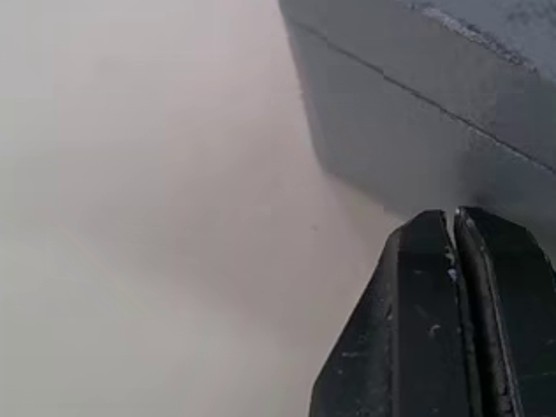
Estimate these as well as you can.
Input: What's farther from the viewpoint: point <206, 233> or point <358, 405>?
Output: Point <206, 233>.
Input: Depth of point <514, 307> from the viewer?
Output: 66 mm.
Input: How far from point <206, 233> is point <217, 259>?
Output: 5 mm.
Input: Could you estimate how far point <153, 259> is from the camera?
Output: 113 mm.
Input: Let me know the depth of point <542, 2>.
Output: 66 mm.
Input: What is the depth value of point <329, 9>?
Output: 73 mm.
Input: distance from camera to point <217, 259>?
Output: 112 mm.
